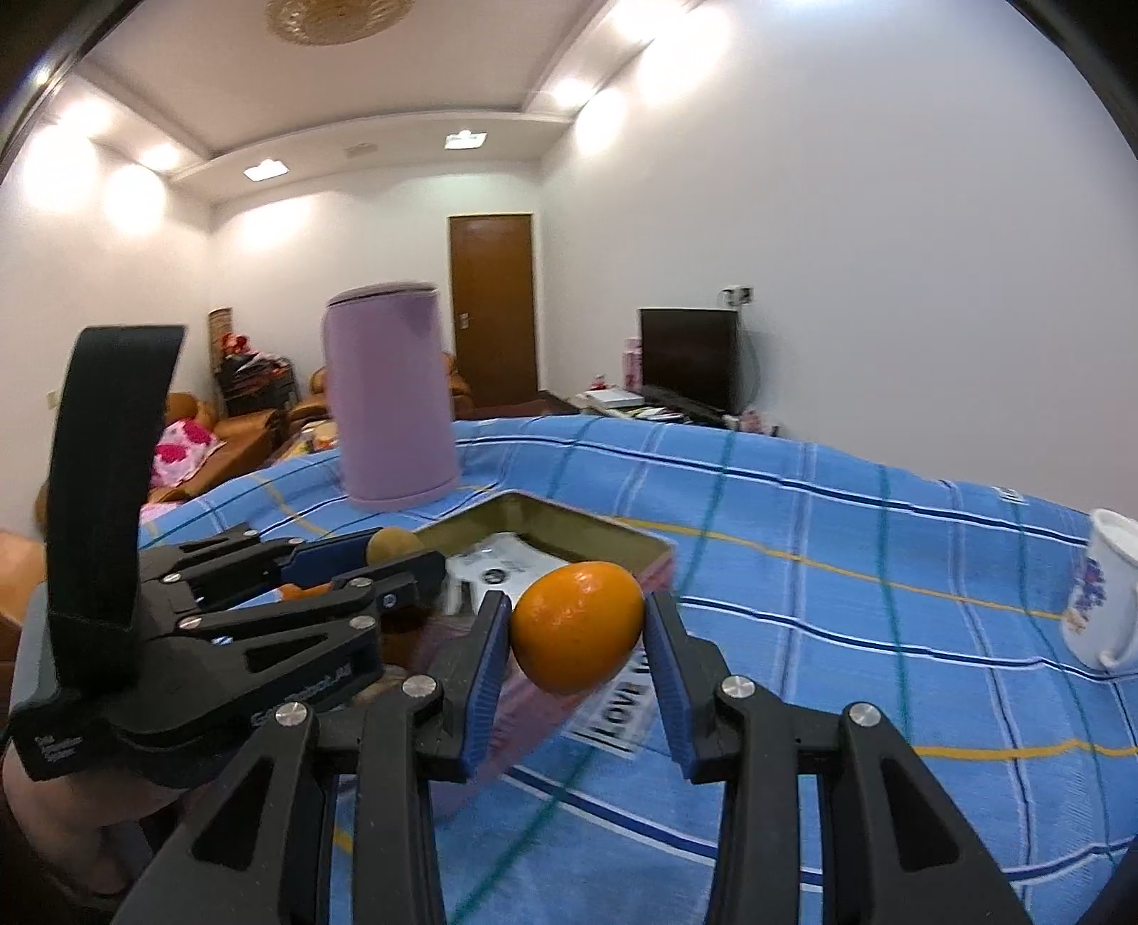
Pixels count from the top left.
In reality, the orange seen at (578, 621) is 3.9 cm wide.
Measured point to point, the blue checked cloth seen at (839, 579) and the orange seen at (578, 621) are 26.1 cm apart.
